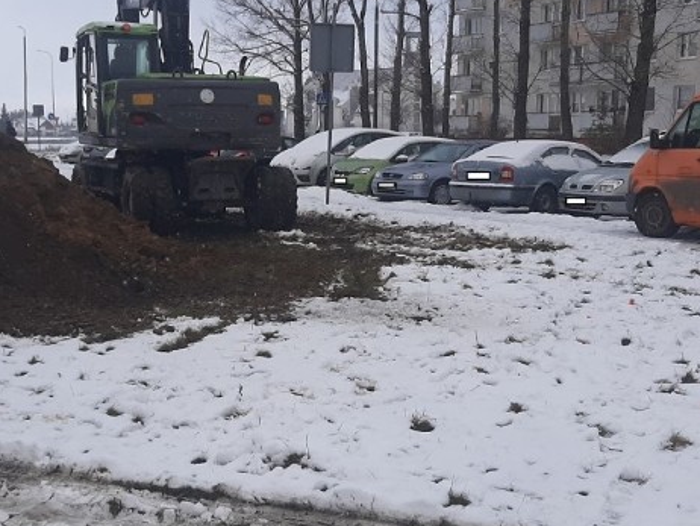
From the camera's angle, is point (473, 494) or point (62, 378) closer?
point (473, 494)

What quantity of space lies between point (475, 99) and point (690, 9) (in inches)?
928

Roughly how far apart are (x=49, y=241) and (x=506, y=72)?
4799cm

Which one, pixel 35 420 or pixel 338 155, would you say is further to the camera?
pixel 338 155

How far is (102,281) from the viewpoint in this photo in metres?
9.27

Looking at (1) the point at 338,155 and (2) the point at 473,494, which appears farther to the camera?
(1) the point at 338,155

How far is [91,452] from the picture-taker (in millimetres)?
5255

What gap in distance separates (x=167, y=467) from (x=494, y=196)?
14.2 metres

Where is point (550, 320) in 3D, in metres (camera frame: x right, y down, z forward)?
(1.78, 0.52, 8.49)

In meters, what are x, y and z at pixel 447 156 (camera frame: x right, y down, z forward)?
(2.19, -2.42, 21.27)

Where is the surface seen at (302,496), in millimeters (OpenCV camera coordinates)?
(-253, 1213, 4783)

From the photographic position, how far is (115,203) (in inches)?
558

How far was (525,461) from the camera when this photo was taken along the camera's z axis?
5.34 metres

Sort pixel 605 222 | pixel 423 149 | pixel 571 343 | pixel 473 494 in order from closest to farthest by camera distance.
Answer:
pixel 473 494, pixel 571 343, pixel 605 222, pixel 423 149

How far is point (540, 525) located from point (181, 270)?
21.0 feet

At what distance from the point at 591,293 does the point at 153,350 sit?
471 centimetres

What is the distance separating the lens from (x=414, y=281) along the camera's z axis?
10.2m

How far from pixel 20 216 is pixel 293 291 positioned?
304 cm

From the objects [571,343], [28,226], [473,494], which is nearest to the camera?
[473,494]

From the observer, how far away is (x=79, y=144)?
52.6 ft

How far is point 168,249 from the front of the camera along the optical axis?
10.9 m

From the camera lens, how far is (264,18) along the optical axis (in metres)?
41.2

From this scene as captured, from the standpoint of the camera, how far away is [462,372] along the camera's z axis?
6.88 metres
